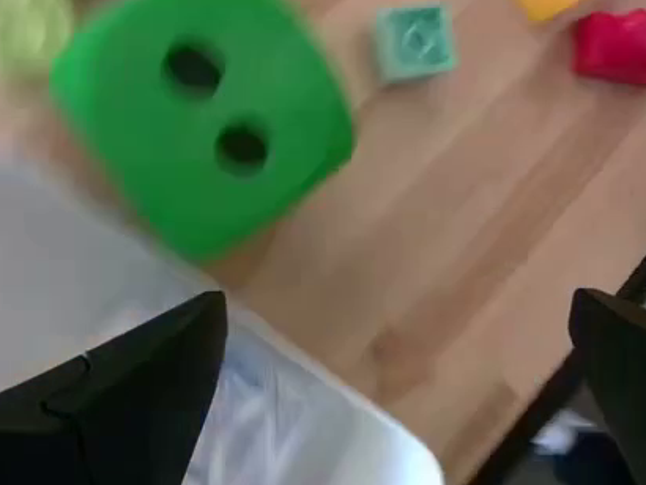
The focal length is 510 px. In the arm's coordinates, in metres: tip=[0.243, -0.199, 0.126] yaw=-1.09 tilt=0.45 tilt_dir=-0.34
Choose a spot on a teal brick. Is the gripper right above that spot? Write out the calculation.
Teal brick: at (410, 40)
Going straight down, the gripper lands at: (280, 247)
Gap right in the picture ≈ 0.060 m
Gap up in the picture ≈ 0.097 m
Picture right, in the arm's axes = (cos(yaw), sin(yaw)) = (cos(-1.09), sin(-1.09)) = (0.462, -0.887)
Picture up, in the arm's axes = (-sin(yaw), cos(yaw)) = (0.887, 0.462)
Move = gap right × picture right + gap up × picture up = 0.060 × (0.462, -0.887) + 0.097 × (0.887, 0.462) = (0.114, -0.008) m
Goal = tip + move = (0.243, -0.199) + (0.114, -0.008) = (0.357, -0.207) m
Length of the move = √(0.114² + (-0.008)²) = 0.114 m
Lined up (within 0.02 m)? 0.114 ≥ 0.02, so no
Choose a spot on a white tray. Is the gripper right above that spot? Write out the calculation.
White tray: at (21, 295)
Going straight down, the gripper lands at: (280, 247)
Gap right in the picture ≈ -0.107 m
Gap up in the picture ≈ -0.015 m
Picture right, in the arm's axes = (cos(yaw), sin(yaw)) = (cos(-1.09), sin(-1.09)) = (0.462, -0.887)
Picture up, in the arm's axes = (-sin(yaw), cos(yaw)) = (0.887, 0.462)
Move = gap right × picture right + gap up × picture up = -0.107 × (0.462, -0.887) + (-0.015) × (0.887, 0.462) = (-0.063, 0.088) m
Goal = tip + move = (0.243, -0.199) + (-0.063, 0.088) = (0.180, -0.111) m
Length of the move = √((-0.063)² + 0.088²) = 0.108 m
Lined up (within 0.02 m)? 0.108 ≥ 0.02, so no
